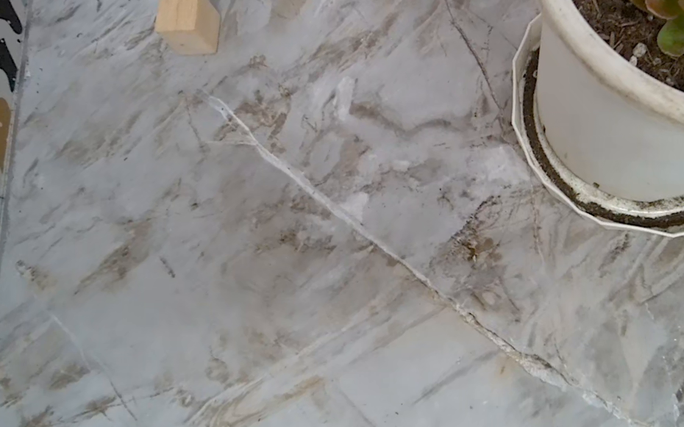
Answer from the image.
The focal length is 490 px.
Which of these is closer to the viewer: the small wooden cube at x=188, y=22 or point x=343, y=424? point x=343, y=424
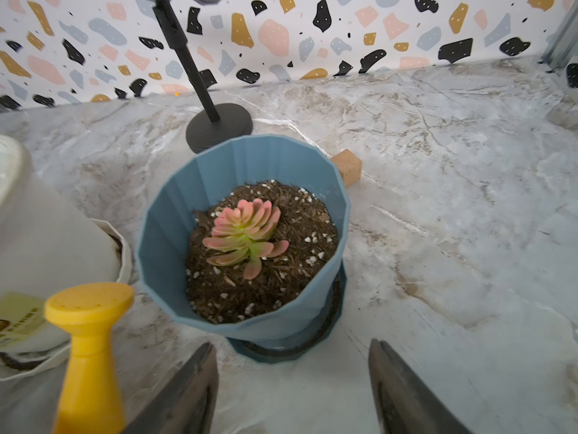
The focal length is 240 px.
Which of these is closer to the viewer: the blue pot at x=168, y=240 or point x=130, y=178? blue pot at x=168, y=240
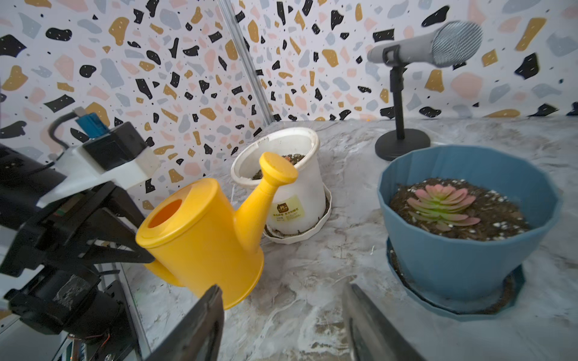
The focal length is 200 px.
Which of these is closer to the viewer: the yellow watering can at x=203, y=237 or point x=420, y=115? yellow watering can at x=203, y=237
